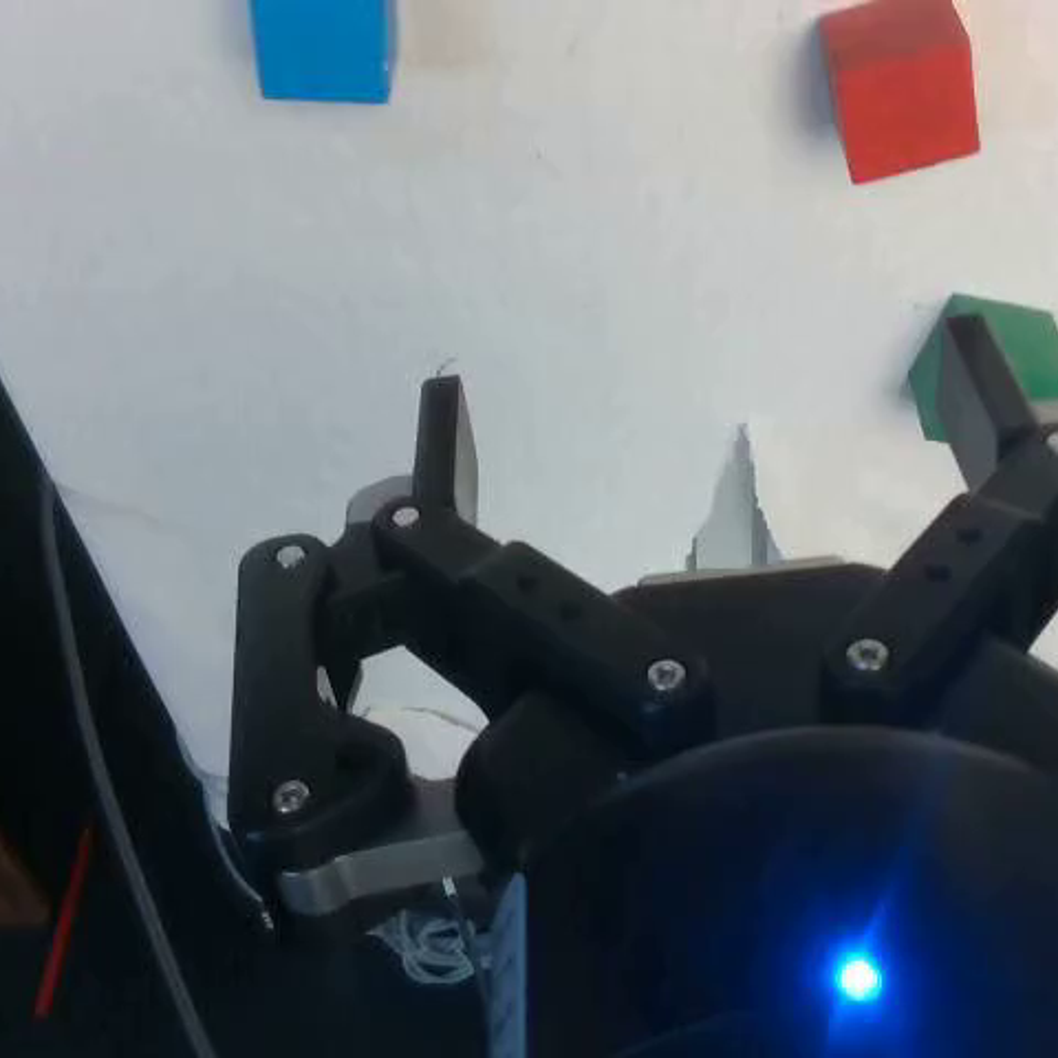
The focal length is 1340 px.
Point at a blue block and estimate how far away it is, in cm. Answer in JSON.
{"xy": [322, 49], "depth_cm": 49.7}
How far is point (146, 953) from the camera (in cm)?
115.9
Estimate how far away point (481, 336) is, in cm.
64.9
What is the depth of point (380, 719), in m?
0.869
